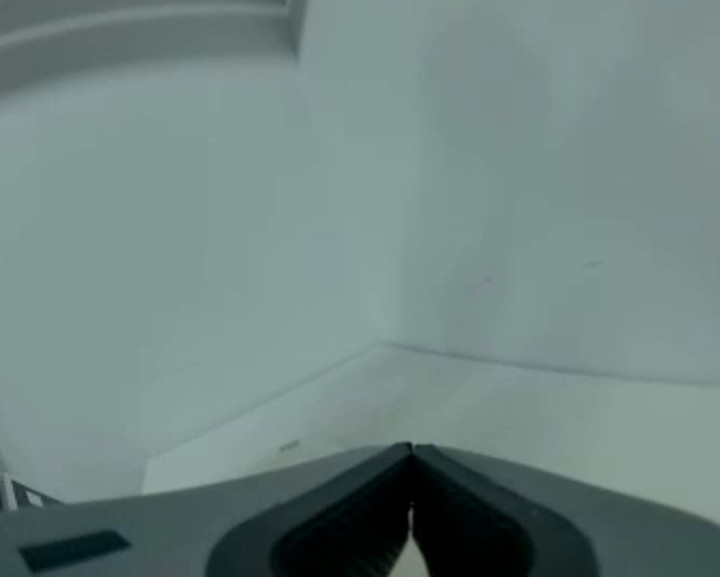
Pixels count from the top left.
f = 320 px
What distance is pixel (646, 30) from the camera at, in centimeters? A rough figure will do. 19 cm
What distance is pixel (385, 353) from the camera at, in centimeters? A rough figure will do. 77 cm
What distance is pixel (289, 99) from the camera at, in centimeters? A rough figure will do. 78 cm
